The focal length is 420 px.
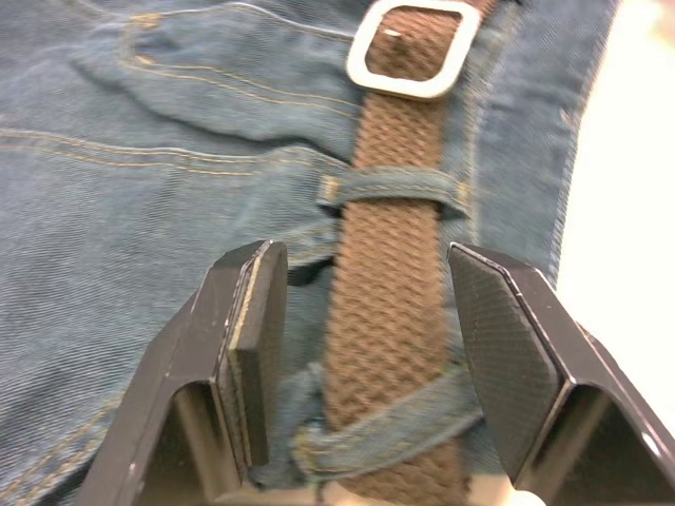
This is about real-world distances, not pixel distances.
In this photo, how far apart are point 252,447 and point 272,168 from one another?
0.339 ft

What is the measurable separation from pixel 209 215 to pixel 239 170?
0.02m

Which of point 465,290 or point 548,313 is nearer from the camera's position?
point 548,313

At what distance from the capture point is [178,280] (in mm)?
135

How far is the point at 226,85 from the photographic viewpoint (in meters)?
0.17

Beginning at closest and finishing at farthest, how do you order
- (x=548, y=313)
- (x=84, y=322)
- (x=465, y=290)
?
(x=548, y=313), (x=465, y=290), (x=84, y=322)

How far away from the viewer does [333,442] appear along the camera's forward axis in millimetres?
93

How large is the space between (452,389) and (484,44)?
0.445 feet

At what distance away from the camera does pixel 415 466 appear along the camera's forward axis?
0.281ft

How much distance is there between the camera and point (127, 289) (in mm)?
134

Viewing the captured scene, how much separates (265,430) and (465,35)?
14.7 centimetres

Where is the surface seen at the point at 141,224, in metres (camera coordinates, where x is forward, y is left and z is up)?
(0.150, 0.069, 0.009)

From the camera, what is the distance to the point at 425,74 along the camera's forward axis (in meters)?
0.15

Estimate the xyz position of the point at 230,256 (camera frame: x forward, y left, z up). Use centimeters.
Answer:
(7.9, 2.0, -0.1)

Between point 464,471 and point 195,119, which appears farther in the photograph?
point 195,119

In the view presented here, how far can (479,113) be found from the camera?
0.15 meters

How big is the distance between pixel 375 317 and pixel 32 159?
0.16 metres

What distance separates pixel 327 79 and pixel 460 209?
0.265 ft

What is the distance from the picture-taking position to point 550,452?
0.200 ft

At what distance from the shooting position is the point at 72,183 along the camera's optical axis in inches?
6.34

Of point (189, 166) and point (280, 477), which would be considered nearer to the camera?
point (280, 477)

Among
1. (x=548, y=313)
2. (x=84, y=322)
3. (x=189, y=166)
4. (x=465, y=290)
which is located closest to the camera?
(x=548, y=313)

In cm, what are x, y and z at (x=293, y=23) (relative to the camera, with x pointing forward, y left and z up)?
(17.5, 1.7, 9.5)
